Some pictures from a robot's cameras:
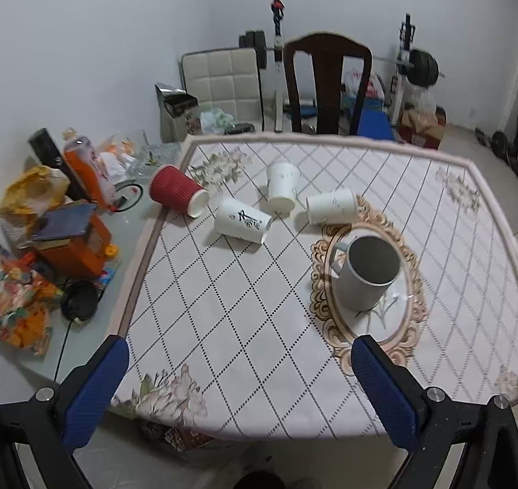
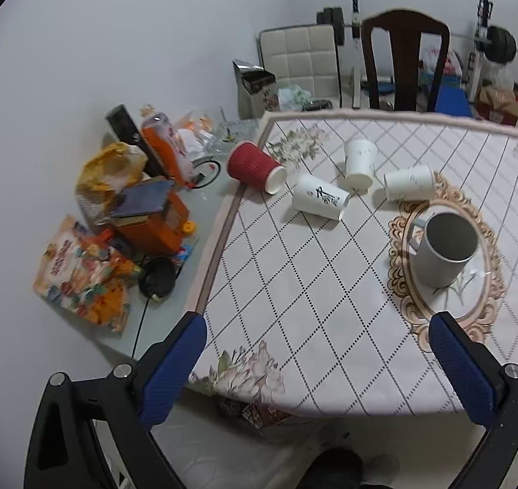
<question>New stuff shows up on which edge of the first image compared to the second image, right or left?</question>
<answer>right</answer>
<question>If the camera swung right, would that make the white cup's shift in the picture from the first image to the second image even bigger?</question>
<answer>no</answer>
